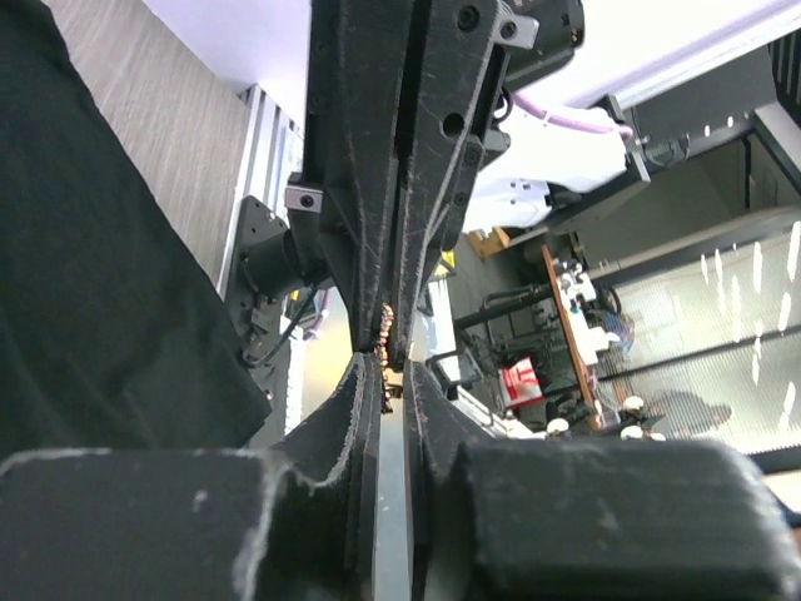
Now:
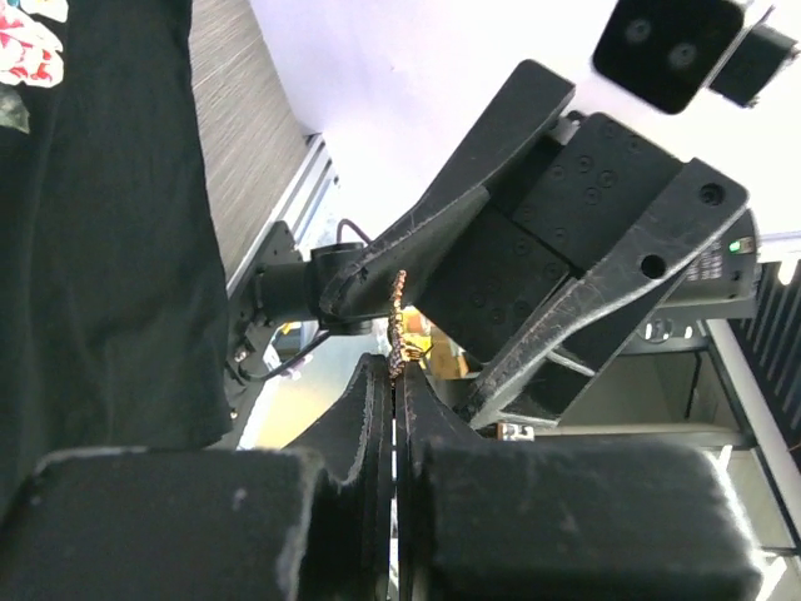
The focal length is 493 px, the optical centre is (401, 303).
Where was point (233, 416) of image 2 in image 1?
[269, 397]
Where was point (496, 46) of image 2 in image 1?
out of view
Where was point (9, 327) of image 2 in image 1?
[31, 416]
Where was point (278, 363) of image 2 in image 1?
[297, 330]
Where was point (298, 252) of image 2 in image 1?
[277, 218]
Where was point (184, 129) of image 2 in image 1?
[110, 156]
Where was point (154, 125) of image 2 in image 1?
[78, 168]
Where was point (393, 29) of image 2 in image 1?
out of view
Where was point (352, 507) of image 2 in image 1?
on the gripper
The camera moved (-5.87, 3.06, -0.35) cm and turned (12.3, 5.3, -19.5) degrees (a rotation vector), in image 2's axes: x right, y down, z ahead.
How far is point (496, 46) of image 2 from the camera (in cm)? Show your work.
Match in image 1: out of view, so can't triangulate
Depth by eye: about 60.5 cm
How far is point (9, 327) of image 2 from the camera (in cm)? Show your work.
Match in image 1: (31, 416)
Lens distortion: small
Corrected for the turn = (31, 416) rotated by (-12.3, -5.3, 19.5) degrees = (-105, 386)
Parallax in x = -105 - 9 = -114 px
Pixels from centre = -105 - 401 = -506 px
Depth = (focal length * move right - pixels from centre * move ahead) / parallax = (493 * (-5.87) - (-506) * (-0.35)) / (-114) = (-2893.91 - 177.1) / (-114) = -3071.01 / (-114) = 26.9 cm
